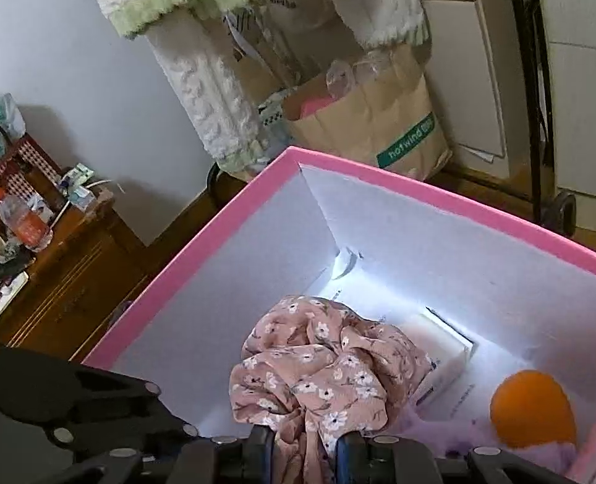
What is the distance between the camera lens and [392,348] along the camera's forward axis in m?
0.16

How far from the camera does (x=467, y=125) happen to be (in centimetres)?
111.7

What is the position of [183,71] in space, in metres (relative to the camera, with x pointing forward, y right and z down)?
(0.724, -0.189, -0.292)

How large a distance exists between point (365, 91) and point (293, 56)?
44.4cm

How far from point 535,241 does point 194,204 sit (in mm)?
1394

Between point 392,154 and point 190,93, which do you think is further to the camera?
point 392,154

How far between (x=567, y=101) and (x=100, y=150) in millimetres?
1162

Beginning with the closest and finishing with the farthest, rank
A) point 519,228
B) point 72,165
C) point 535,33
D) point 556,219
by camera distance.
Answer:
point 519,228
point 535,33
point 556,219
point 72,165

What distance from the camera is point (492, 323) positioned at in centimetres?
22.6

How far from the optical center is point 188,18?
2.174ft

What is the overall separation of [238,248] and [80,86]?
1.11 m

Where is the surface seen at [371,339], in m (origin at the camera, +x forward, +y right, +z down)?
(0.157, 0.026, 0.034)

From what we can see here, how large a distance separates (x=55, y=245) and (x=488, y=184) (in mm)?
1054

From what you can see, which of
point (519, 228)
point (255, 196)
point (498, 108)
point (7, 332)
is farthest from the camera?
point (498, 108)

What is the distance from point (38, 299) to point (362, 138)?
2.426 ft

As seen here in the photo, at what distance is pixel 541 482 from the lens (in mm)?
74

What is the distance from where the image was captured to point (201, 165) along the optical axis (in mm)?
1452

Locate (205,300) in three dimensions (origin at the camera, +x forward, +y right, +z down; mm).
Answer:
(245, -50, 31)

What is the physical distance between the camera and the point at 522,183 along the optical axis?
1.14 meters

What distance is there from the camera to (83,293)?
914 millimetres

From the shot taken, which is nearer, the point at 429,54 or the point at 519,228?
the point at 519,228

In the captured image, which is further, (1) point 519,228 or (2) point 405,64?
(2) point 405,64

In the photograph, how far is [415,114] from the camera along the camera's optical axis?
94.6cm
